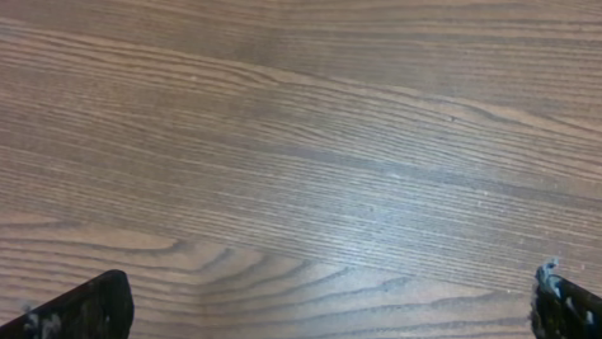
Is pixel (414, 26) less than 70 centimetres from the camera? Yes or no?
Yes
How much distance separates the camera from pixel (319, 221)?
Approximately 33.5 centimetres
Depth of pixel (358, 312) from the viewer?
Approximately 31.7 centimetres
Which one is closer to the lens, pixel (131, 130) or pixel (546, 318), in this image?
Pixel (546, 318)
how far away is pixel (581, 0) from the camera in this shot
Approximately 39.0 centimetres
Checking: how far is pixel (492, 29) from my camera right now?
Approximately 38.1 centimetres
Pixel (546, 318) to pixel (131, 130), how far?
Approximately 33.8 centimetres
